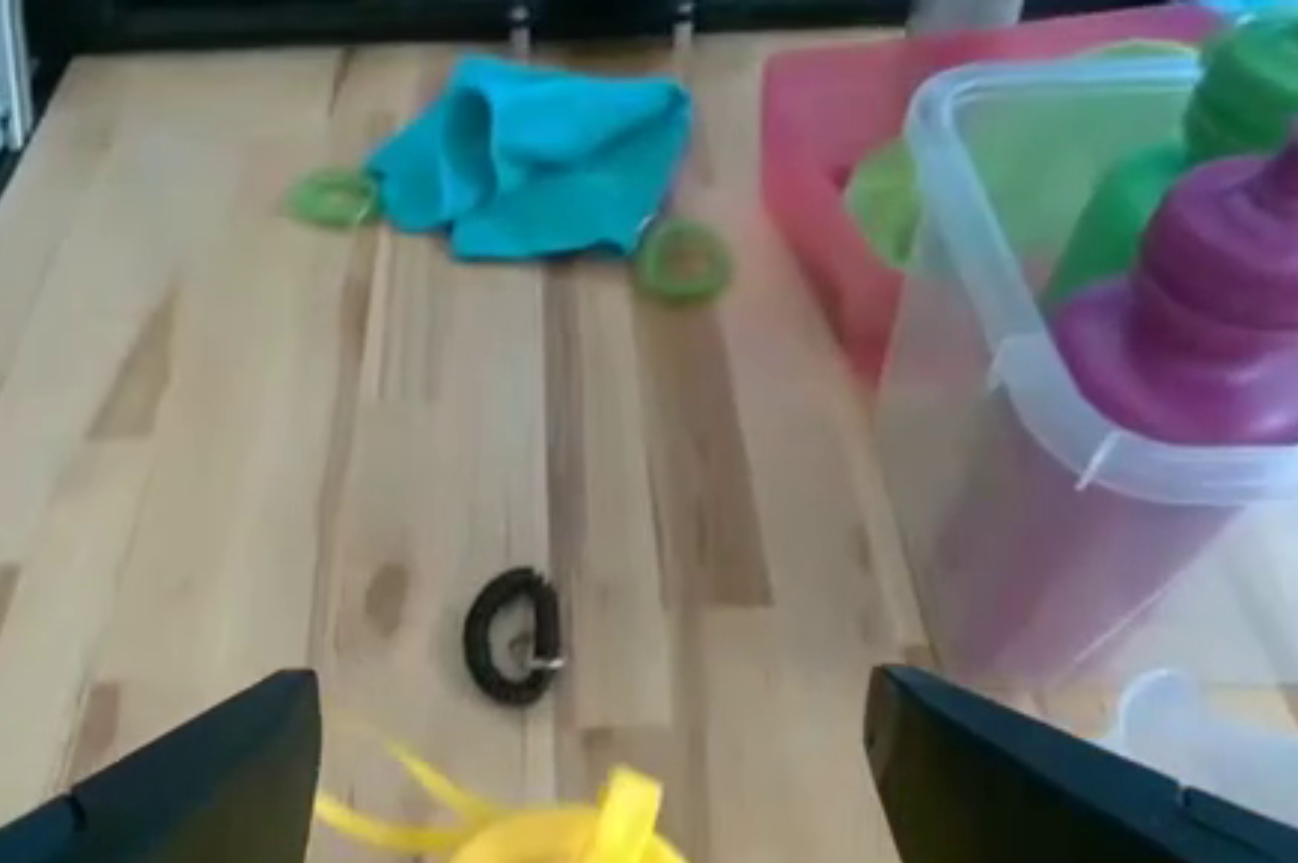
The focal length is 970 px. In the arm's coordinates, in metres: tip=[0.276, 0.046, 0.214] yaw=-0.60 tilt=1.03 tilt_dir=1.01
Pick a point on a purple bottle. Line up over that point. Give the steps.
Purple bottle: at (1186, 337)
Going straight down, the gripper lands at: (610, 837)
Gap right in the image ≈ 0.152 m
Gap up in the image ≈ 0.136 m
Image right, in the arm's axes = (cos(yaw), sin(yaw)) = (cos(-0.60), sin(-0.60)) = (0.825, -0.565)
Image up, in the arm's axes = (-sin(yaw), cos(yaw)) = (0.565, 0.825)
Move = gap right × image right + gap up × image up = 0.152 × (0.825, -0.565) + 0.136 × (0.565, 0.825) = (0.202, 0.026) m
Goal = tip + move = (0.276, 0.046) + (0.202, 0.026) = (0.478, 0.072) m
Length of the move = √(0.202² + 0.026²) = 0.204 m
Already lined up (within 0.02 m)? 0.204 ≥ 0.02, so no
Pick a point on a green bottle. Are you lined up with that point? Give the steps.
Green bottle: at (1290, 63)
Going straight down, the gripper lands at: (610, 837)
Gap right in the image ≈ 0.198 m
Gap up in the image ≈ 0.210 m
Image right, in the arm's axes = (cos(yaw), sin(yaw)) = (cos(-0.60), sin(-0.60)) = (0.825, -0.565)
Image up, in the arm's axes = (-sin(yaw), cos(yaw)) = (0.565, 0.825)
Move = gap right × image right + gap up × image up = 0.198 × (0.825, -0.565) + 0.210 × (0.565, 0.825) = (0.282, 0.061) m
Goal = tip + move = (0.276, 0.046) + (0.282, 0.061) = (0.558, 0.107) m
Length of the move = √(0.282² + 0.061²) = 0.289 m
Lined up (within 0.02 m)? 0.289 ≥ 0.02, so no
